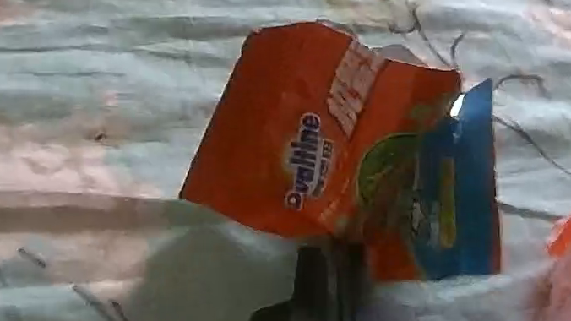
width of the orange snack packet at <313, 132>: 4 centimeters
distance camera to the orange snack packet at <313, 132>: 10 centimeters
